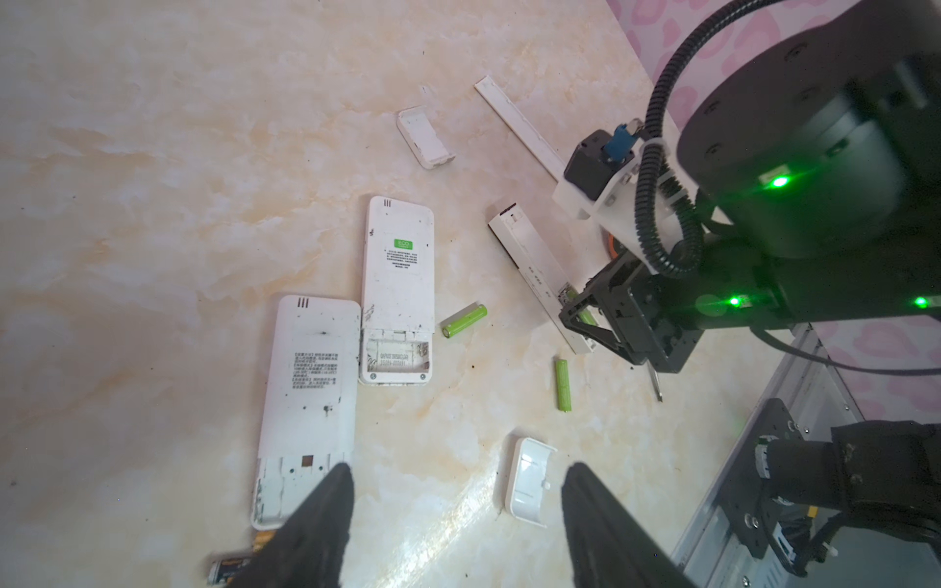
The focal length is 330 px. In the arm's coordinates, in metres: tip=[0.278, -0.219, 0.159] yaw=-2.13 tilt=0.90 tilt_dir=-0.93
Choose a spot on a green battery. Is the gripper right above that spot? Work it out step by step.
Green battery: pixel (478, 313)
Where the gripper would land: (360, 450)
Error right in the picture: about 0.087 m
Error up in the picture: about 0.099 m
Picture right, in the arm's axes = (cos(yaw), sin(yaw)) = (cos(-2.13), sin(-2.13)) = (-0.531, -0.848)
Picture up, in the arm's axes = (-sin(yaw), cos(yaw)) = (0.848, -0.531)
Move = error right * picture right + error up * picture up = 0.087 * (-0.531, -0.848) + 0.099 * (0.848, -0.531) = (0.038, -0.126) m
Goal = tip + move = (0.278, -0.219) + (0.038, -0.126) = (0.316, -0.345) m
Distance to move = sqrt(0.038^2 + (-0.126)^2) = 0.132 m
Lined up (within 0.02 m)? 0.132 >= 0.02, so no
